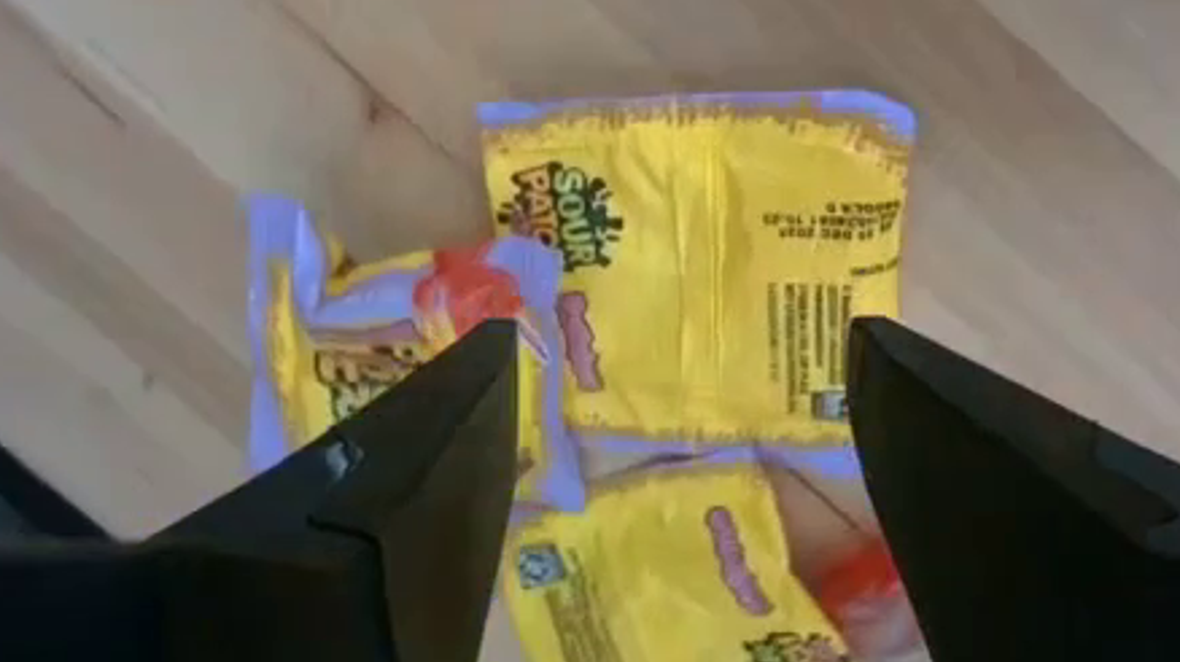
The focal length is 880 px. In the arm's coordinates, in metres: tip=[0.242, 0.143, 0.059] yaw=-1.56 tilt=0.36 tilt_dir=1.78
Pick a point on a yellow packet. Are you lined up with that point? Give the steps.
Yellow packet: pixel (715, 203)
Going straight down, the gripper lands at: (789, 202)
Gap right in the picture ≈ -0.013 m
Gap up in the picture ≈ -0.002 m
Picture right, in the arm's axes = (cos(yaw), sin(yaw)) = (cos(-1.56), sin(-1.56)) = (0.011, -1.000)
Picture up, in the arm's axes = (-sin(yaw), cos(yaw)) = (1.000, 0.011)
Move = gap right · picture right + gap up · picture up = -0.013 · (0.011, -1.000) + (-0.002) · (1.000, 0.011) = (-0.002, 0.013) m
New position = tip + move = (0.242, 0.143) + (-0.002, 0.013) = (0.240, 0.156) m
Length of the move = √((-0.002)² + 0.013²) = 0.013 m
Lined up (within 0.02 m)? 0.013 < 0.02, so yes
